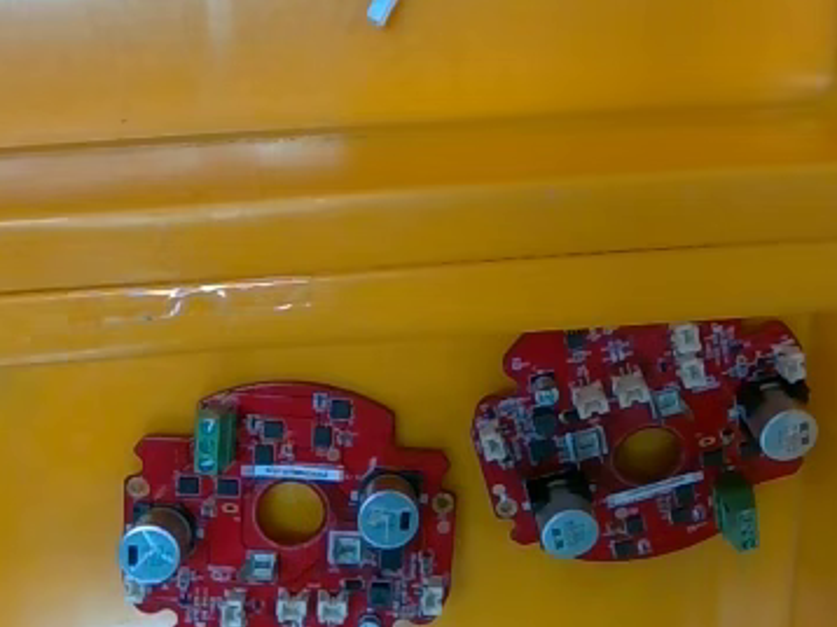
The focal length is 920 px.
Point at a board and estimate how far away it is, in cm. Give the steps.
Position in the image: (239, 602)
Endpoints: (125, 538), (452, 538)
Span in the image = 452 - 125 = 327 px
Real span: about 8.8 cm
Depth = focal length * real span / span in the image = 920 * 8.8 / 327 = 24.8 cm
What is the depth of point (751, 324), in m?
0.24
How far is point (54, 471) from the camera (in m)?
0.26
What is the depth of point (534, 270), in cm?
17.9
